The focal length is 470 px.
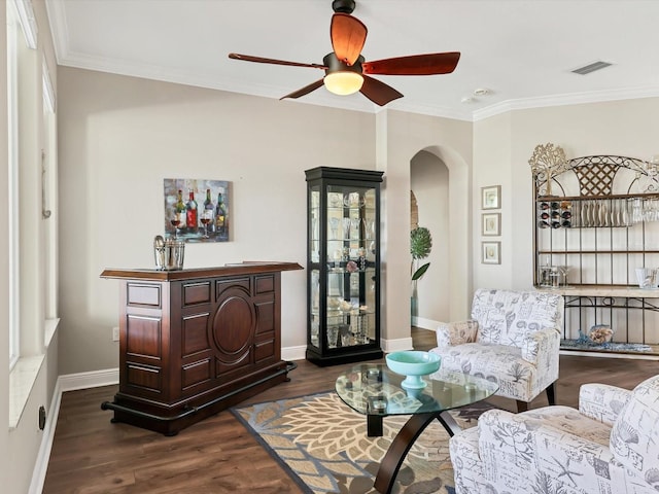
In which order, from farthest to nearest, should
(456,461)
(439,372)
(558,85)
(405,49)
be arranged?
(558,85)
(405,49)
(439,372)
(456,461)

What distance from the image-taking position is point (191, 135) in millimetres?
4539

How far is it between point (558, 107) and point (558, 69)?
0.94 metres

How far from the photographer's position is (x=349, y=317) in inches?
202

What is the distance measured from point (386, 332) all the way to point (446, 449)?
254 centimetres

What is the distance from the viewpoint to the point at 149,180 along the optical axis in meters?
4.35

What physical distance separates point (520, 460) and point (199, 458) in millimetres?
1871

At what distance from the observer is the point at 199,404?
3.28 m

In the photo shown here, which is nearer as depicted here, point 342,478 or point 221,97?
point 342,478

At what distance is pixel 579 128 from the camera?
525 cm

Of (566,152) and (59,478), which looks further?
(566,152)

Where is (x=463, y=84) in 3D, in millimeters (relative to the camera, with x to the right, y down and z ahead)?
(1383, -1669, 4863)

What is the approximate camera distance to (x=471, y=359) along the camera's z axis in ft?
11.3

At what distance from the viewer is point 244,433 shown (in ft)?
10.2

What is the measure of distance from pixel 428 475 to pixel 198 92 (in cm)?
386

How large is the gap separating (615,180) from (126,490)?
5360 millimetres

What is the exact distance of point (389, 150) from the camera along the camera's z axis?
5.43m

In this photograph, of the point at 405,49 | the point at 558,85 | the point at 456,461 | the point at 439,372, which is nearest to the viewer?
the point at 456,461

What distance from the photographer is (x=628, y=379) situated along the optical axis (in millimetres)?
4328

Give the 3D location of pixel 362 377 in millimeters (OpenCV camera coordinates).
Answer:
(209, 815, 2957)

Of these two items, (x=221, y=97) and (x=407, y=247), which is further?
(x=407, y=247)

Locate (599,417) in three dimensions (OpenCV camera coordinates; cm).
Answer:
(120, 76, 210)

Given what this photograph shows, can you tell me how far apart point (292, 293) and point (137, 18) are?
2.89 meters
